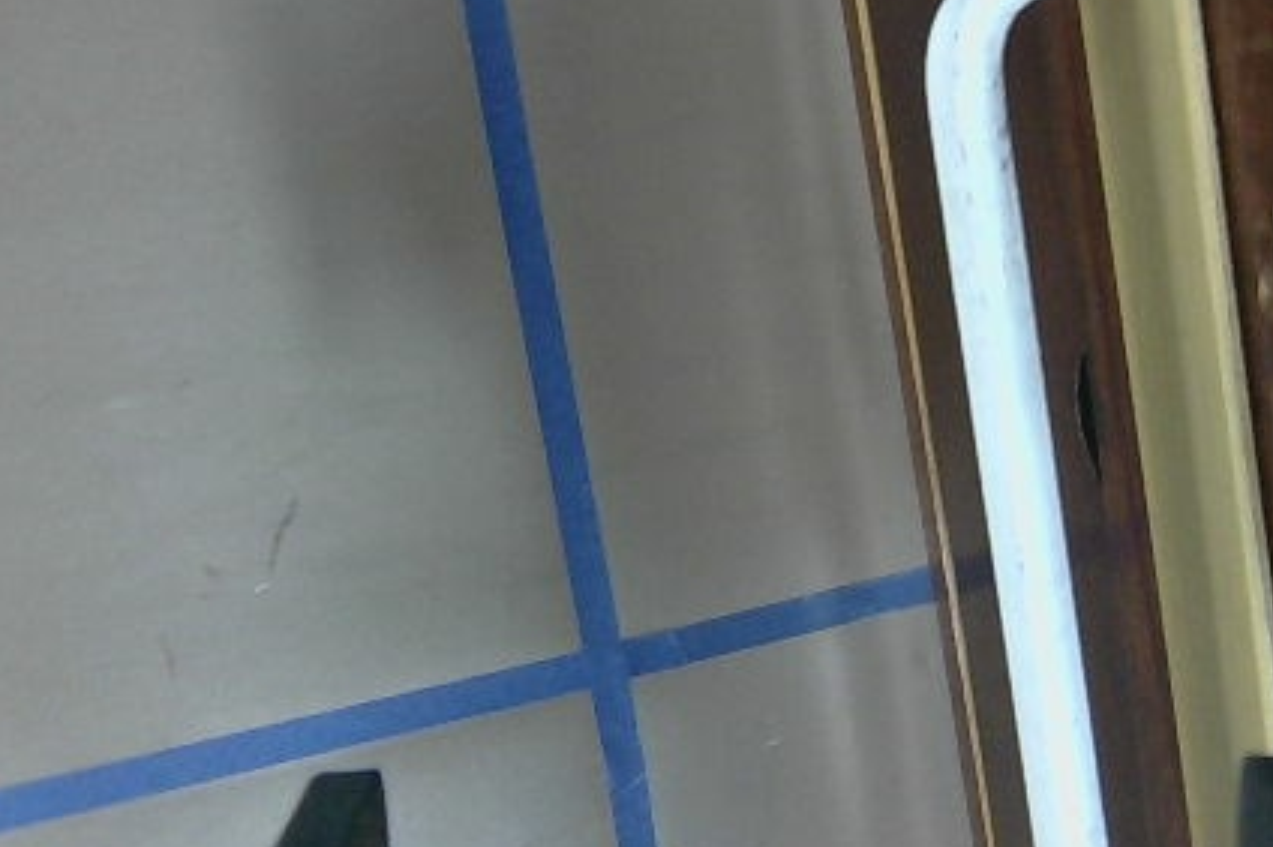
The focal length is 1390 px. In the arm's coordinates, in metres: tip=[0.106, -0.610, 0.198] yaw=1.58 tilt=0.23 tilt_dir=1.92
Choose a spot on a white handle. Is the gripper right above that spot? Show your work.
White handle: pixel (1004, 391)
Going straight down, the gripper lands at: (590, 499)
Gap right in the image ≈ 0.040 m
Gap up in the image ≈ 0.042 m
Image right, in the arm's axes = (cos(yaw), sin(yaw)) = (cos(1.58), sin(1.58)) = (-0.009, 1.000)
Image up, in the arm's axes = (-sin(yaw), cos(yaw)) = (-1.000, -0.009)
Move = gap right · image right + gap up · image up = 0.040 · (-0.009, 1.000) + 0.042 · (-1.000, -0.009) = (-0.042, 0.040) m
Target = tip + move = (0.106, -0.610) + (-0.042, 0.040) = (0.064, -0.570) m
Length of the move = √((-0.042)² + 0.040²) = 0.058 m
Lined up (within 0.02 m)? 0.058 ≥ 0.02, so no
